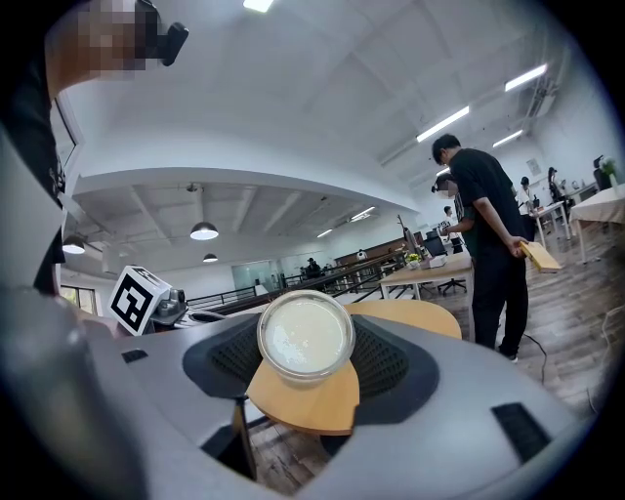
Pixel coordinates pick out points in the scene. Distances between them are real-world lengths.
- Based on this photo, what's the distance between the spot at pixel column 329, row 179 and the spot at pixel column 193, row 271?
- approx. 6.43 meters
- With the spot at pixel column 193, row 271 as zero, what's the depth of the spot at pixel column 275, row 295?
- approx. -4.05 meters
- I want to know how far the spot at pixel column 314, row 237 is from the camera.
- approx. 7.08 meters
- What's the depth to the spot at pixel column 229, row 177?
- approx. 1.25 meters
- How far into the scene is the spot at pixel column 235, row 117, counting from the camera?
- approx. 1.36 meters
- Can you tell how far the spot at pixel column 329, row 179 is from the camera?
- approx. 1.98 meters
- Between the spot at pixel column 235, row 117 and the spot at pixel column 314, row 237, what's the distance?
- approx. 5.94 meters
